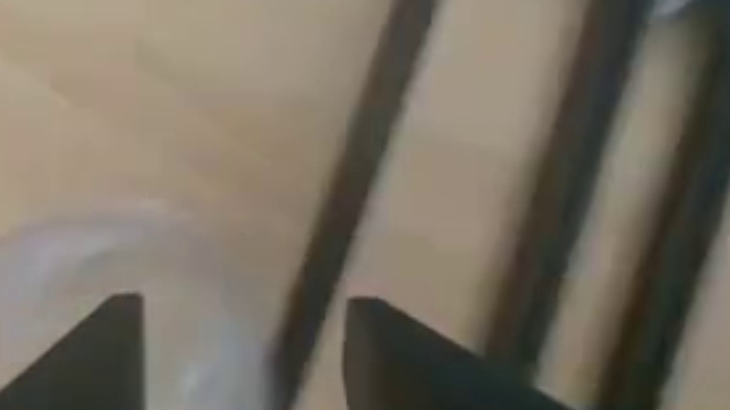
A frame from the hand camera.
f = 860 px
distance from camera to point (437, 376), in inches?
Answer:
3.3 in.
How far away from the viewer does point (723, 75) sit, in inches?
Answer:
16.2 in.
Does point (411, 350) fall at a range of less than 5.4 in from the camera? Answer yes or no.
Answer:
Yes.
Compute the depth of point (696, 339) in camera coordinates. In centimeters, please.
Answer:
42.9 cm.
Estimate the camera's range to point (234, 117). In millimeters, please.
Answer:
239 mm.
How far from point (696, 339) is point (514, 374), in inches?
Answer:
3.5 in.
